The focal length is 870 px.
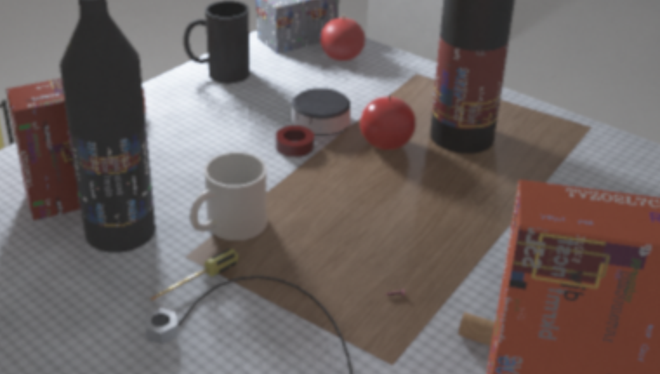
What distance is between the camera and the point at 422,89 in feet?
4.459

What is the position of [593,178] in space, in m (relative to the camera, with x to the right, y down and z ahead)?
(0.335, -0.013, 1.180)

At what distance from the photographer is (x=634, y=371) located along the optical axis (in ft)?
2.011

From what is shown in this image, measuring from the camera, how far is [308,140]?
119.8cm

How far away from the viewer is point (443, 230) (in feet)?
3.539

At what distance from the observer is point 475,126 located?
1.191m

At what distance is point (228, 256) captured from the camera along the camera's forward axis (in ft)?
3.257

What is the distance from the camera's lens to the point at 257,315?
0.947m

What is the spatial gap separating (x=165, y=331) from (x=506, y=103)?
0.667 metres

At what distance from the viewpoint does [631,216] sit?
57.5 cm

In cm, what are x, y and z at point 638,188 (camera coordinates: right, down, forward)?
(38.5, 0.0, 116.4)

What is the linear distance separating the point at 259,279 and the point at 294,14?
0.579m
